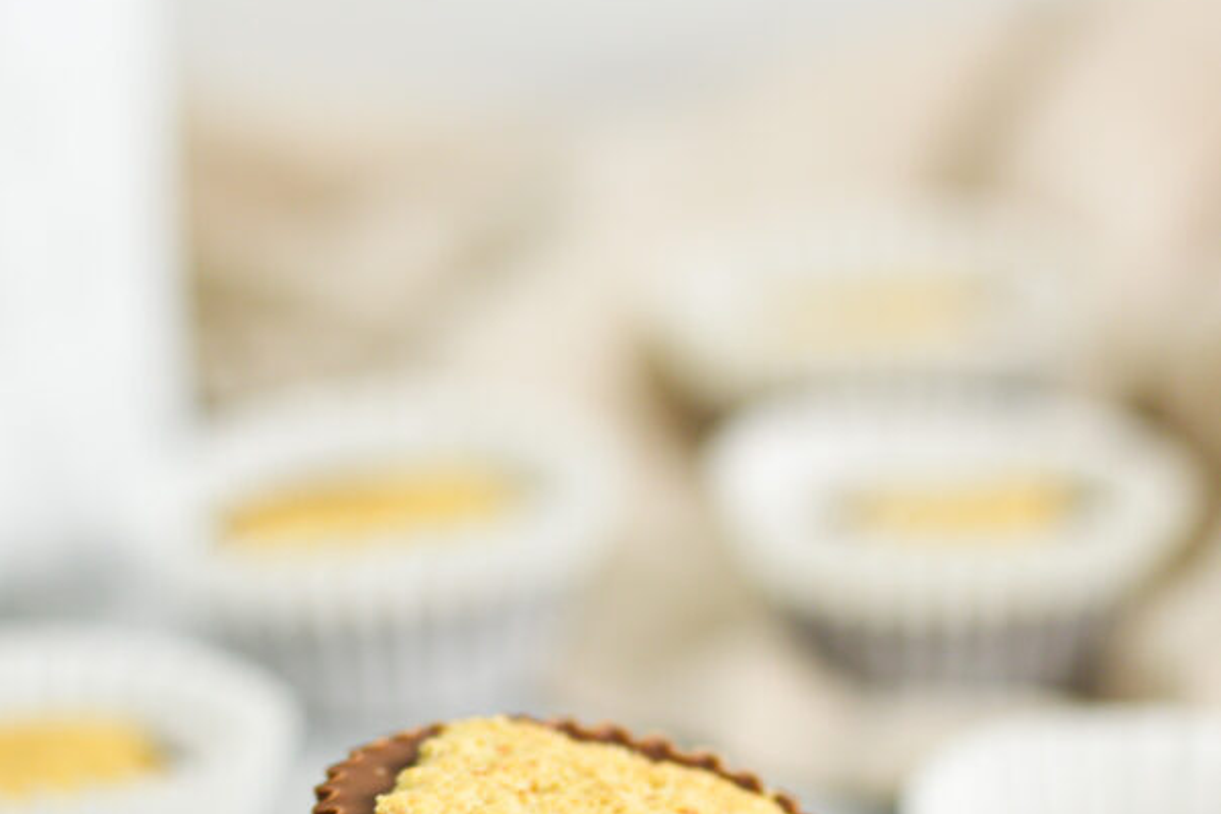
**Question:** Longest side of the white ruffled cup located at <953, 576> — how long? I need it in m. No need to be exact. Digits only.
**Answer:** 0.07

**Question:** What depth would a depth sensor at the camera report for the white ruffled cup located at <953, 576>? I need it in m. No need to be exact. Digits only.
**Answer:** 0.54

